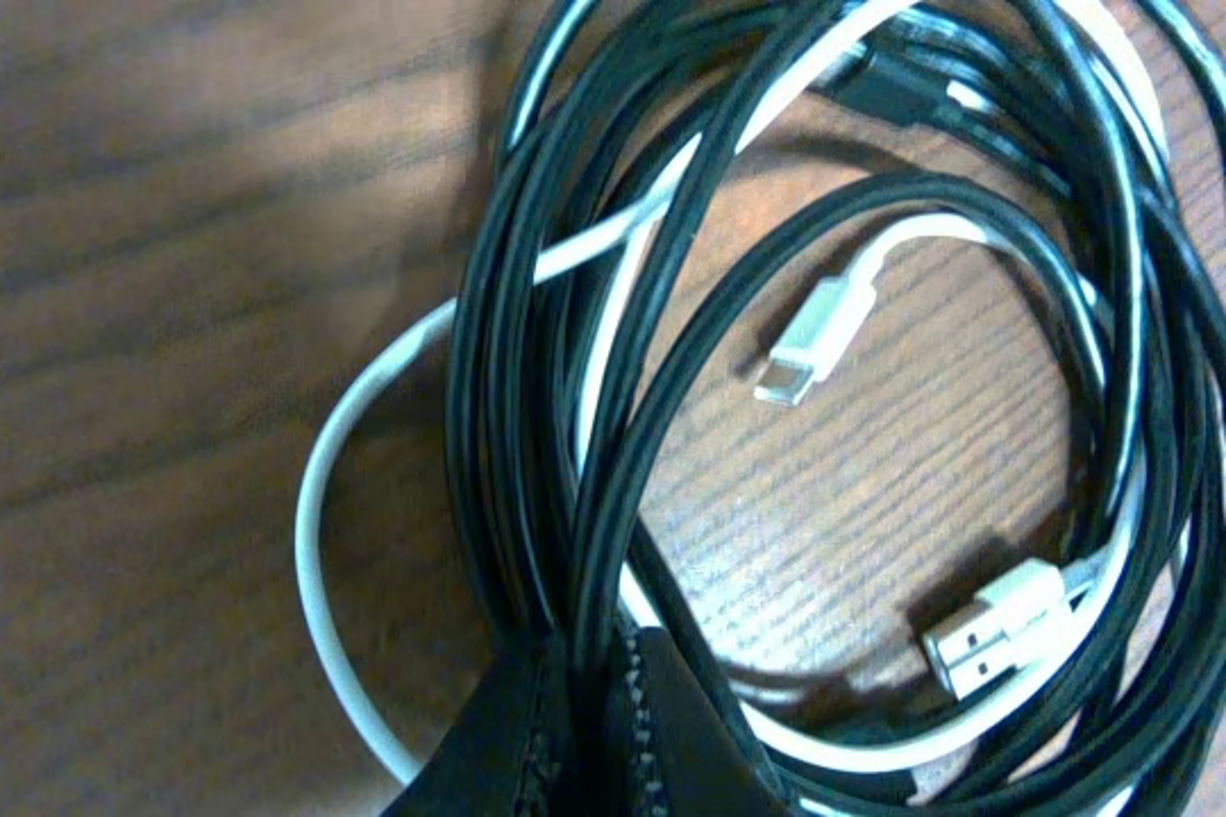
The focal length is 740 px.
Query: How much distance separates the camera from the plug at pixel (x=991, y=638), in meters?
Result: about 0.123m
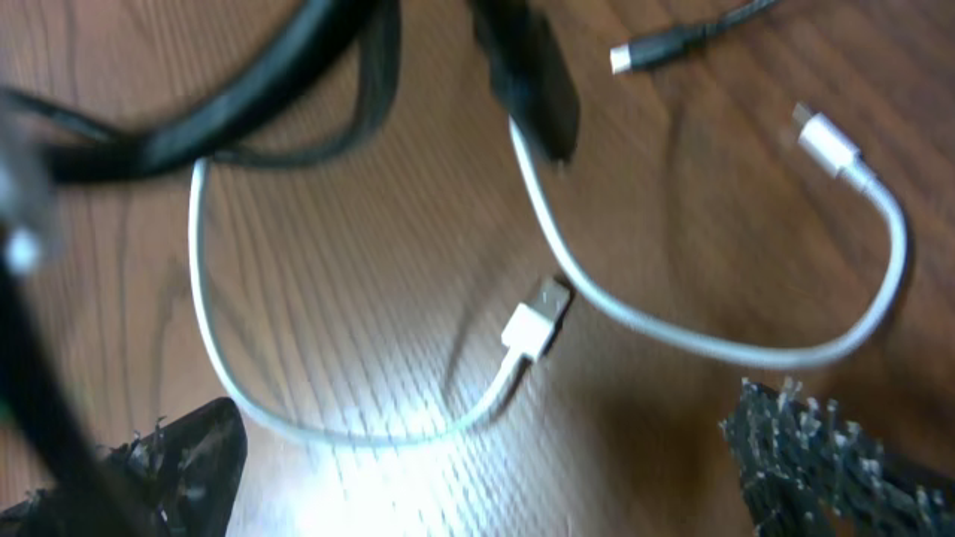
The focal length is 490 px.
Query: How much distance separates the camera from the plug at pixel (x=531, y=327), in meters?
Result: about 0.169m
